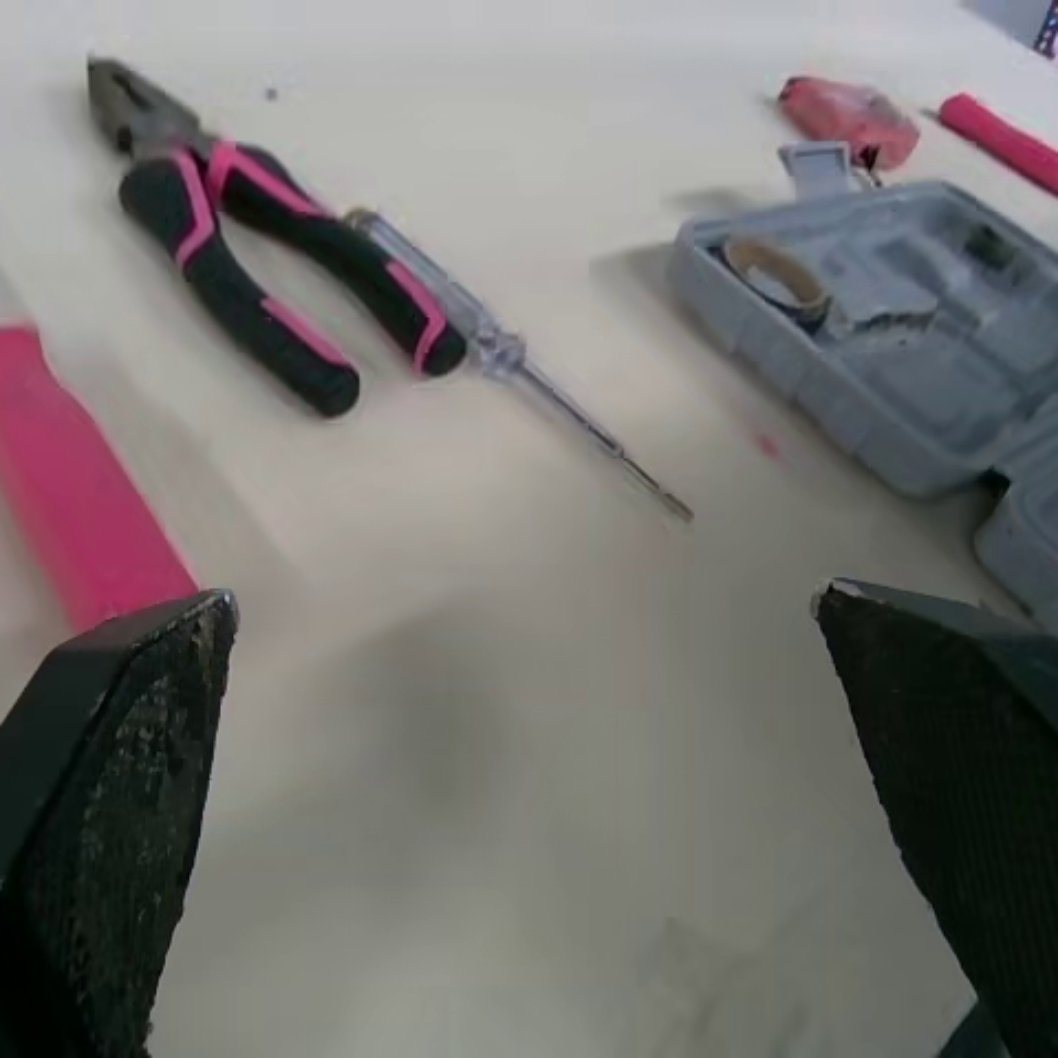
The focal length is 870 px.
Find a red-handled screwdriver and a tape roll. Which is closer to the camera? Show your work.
Red-handled screwdriver: at (964, 115), depth ≈ 49.7 cm
Tape roll: at (763, 265), depth ≈ 27.8 cm
Comparison: 27.8 < 49.7
Answer: tape roll
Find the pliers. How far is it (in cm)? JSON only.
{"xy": [190, 177], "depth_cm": 22.8}
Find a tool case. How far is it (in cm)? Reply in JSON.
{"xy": [964, 358], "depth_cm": 28.9}
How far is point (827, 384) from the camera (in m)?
0.24
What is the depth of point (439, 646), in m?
0.17
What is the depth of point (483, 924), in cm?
13.2
